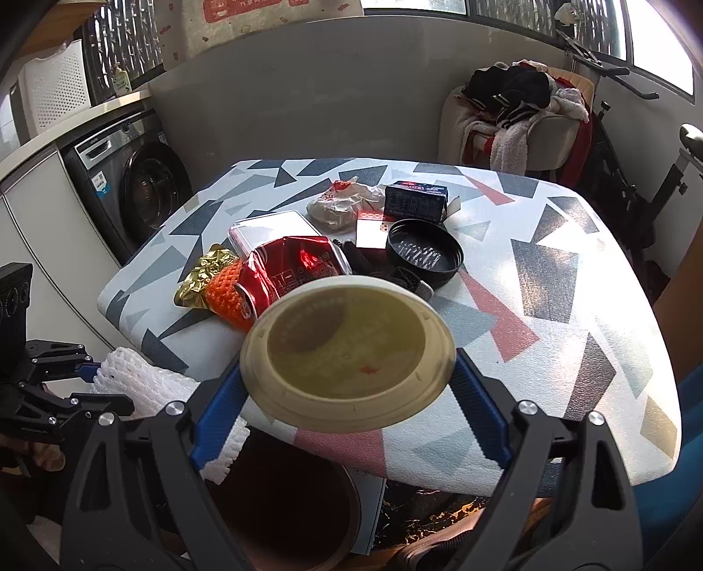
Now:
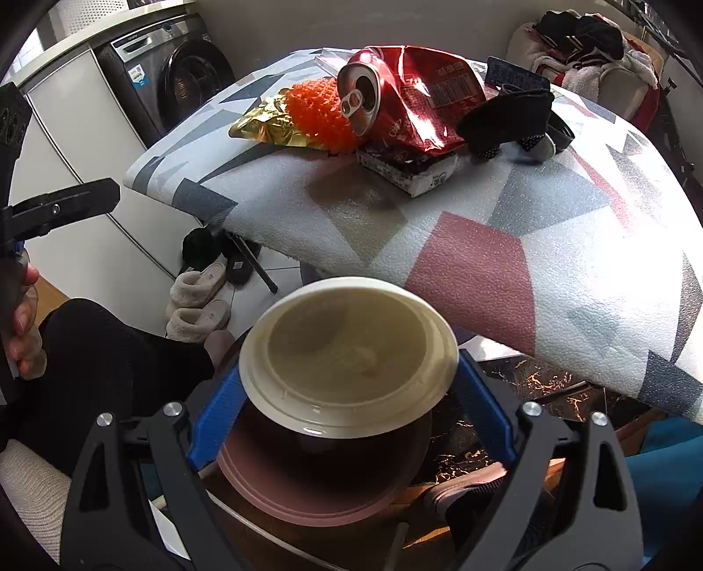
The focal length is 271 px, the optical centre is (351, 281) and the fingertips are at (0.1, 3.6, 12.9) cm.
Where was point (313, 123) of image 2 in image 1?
[227, 316]
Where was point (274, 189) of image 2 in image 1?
[211, 358]
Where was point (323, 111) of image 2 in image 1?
[231, 308]
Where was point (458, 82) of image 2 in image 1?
[325, 272]
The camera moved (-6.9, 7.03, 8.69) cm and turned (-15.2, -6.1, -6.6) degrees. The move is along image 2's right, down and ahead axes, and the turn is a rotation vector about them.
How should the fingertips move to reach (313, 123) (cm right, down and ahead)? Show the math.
Same point in image 1: (227, 316)
Lens distortion: too large to triangulate
Depth ~ 17.6 cm
Right of the camera ~ -2.8 cm
Down from the camera ~ -11.8 cm
Offset = (right, down, depth) - fingertips = (-2.8, -11.8, 17.6) - (0.1, 3.6, 12.9) = (-2.9, -15.4, 4.7) cm
If I closed now, would that point be between the fingertips? no
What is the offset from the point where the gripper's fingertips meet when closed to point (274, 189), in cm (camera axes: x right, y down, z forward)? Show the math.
Same point in image 1: (211, 358)
Lens distortion: too large to triangulate
Depth ~ 20.7 cm
Right of the camera ~ -6.3 cm
Down from the camera ~ -7.5 cm
Offset = (right, down, depth) - fingertips = (-6.3, -7.5, 20.7) - (0.1, 3.6, 12.9) = (-6.4, -11.1, 7.8) cm
If I closed now, would that point be between the fingertips? no
